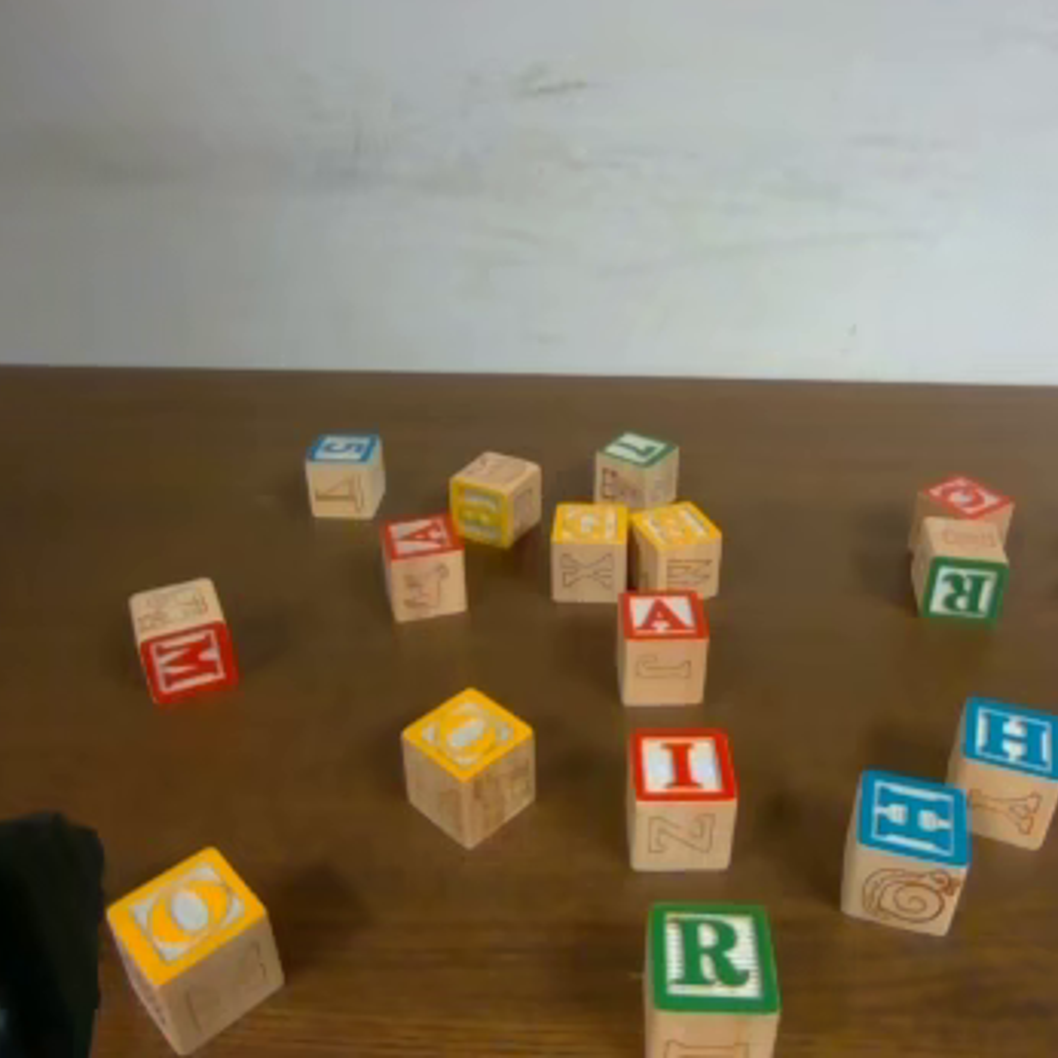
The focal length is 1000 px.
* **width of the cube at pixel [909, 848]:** 3 centimetres
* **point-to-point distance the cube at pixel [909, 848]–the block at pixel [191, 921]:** 19 centimetres
